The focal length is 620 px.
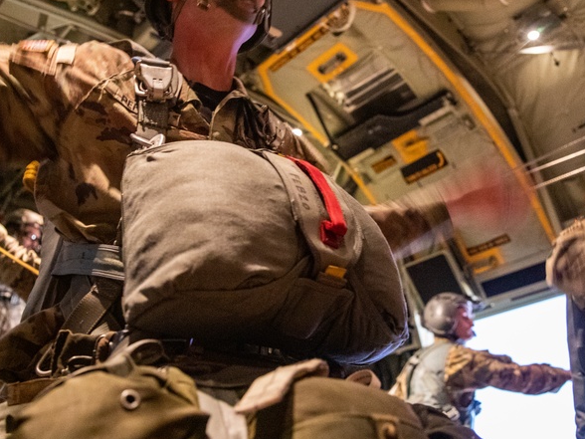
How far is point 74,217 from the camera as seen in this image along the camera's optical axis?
1544 millimetres

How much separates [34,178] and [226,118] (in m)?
0.57

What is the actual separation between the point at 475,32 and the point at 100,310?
4.79 m

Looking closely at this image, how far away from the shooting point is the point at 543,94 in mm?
5284

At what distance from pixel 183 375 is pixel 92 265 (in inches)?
23.0

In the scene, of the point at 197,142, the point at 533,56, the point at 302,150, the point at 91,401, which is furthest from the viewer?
the point at 533,56

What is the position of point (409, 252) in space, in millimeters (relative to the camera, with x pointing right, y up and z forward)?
(361, -100, 1899)

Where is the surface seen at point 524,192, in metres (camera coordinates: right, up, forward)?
(0.66, 0.08, 1.74)

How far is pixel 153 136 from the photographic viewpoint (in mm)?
1496

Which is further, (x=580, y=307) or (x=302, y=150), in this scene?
(x=580, y=307)

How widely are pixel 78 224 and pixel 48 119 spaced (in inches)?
11.3

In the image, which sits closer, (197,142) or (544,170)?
(197,142)

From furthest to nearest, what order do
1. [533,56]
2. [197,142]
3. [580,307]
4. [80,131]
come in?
1. [533,56]
2. [580,307]
3. [80,131]
4. [197,142]

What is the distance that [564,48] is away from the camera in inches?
197

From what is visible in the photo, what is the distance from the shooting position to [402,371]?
5.76m

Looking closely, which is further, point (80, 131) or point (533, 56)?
point (533, 56)

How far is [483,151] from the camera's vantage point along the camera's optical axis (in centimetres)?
518

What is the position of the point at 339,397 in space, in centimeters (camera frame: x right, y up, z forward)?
(8, -28, 101)

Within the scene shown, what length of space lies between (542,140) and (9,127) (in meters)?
4.85

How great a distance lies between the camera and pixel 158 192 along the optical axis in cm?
115

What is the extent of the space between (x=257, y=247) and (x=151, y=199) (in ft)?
0.72

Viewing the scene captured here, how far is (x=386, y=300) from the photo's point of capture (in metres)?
1.31

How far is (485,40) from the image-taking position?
211 inches
